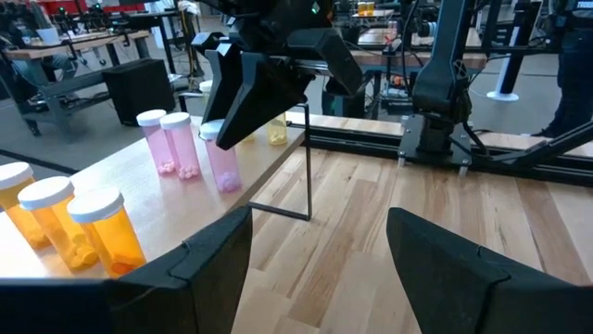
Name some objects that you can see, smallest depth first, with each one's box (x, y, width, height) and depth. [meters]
- yellow pill bottle: [67, 187, 78, 91]; 0.160 m
- yellow pill bottle: [19, 176, 79, 95]; 0.174 m
- wooden workbench: [0, 117, 304, 160]; 0.251 m
- yellow pill bottle: [198, 80, 15, 26]; 0.361 m
- wooden workbench: [233, 116, 360, 218]; 0.368 m
- wooden workbench: [6, 31, 144, 29]; 2.696 m
- black box: [103, 58, 72, 68]; 2.767 m

